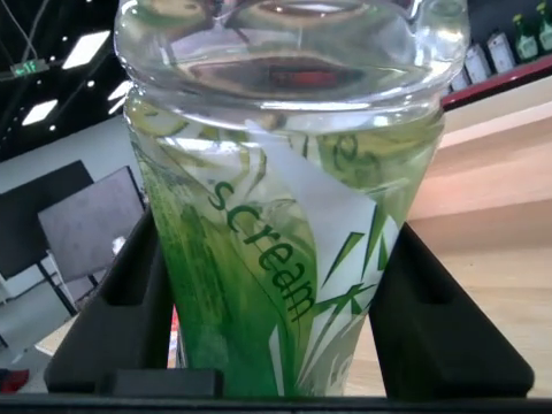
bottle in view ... yes
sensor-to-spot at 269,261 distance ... 7.8 cm
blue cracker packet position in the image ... not in view
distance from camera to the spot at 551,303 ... 44.3 cm
